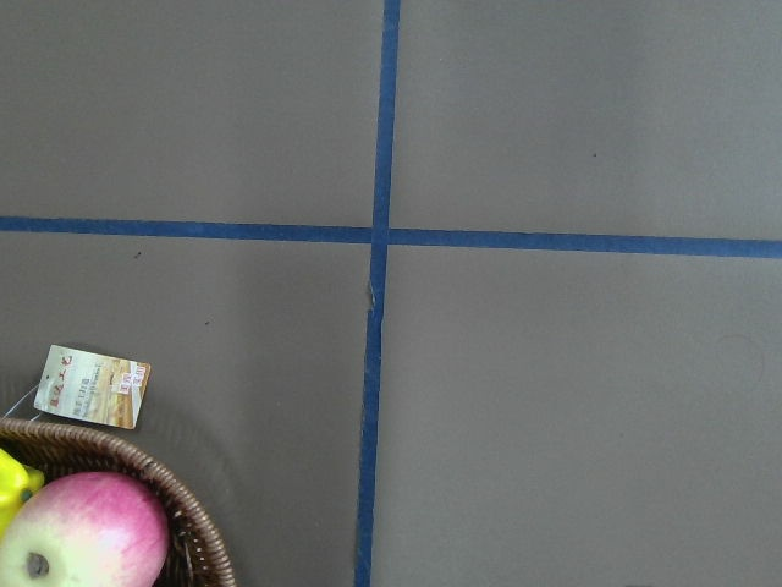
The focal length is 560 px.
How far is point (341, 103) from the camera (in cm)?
35.4
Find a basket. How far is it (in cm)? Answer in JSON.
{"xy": [61, 449], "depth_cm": 33.8}
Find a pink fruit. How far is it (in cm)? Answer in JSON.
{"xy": [93, 528], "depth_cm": 29.1}
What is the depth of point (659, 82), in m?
0.332
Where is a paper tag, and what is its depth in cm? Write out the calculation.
Pixel: (86, 385)
Opposite edges: (85, 419), (98, 355)
Size in the image = √((98 - 85)² + (419 - 355)²) = 65 px
Physical size ≈ 4.1 cm
Depth = focal length × physical size / size in the image = 560 × 4.1 / 65 = 35.3 cm
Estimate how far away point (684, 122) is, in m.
0.329
